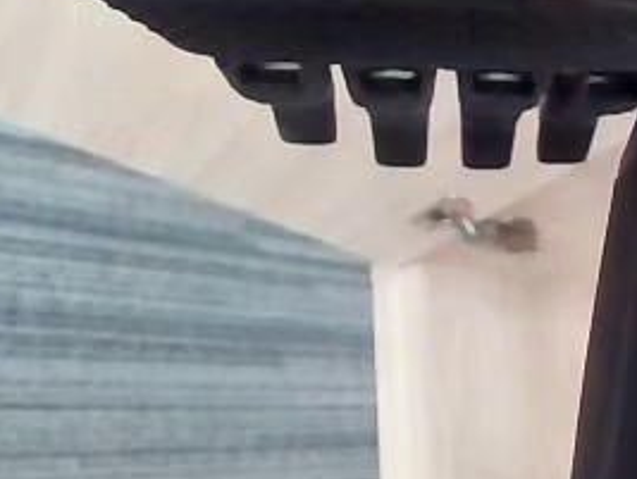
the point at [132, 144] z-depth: 55.8 centimeters
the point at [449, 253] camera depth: 63.3 centimeters
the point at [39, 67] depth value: 50.1 centimeters
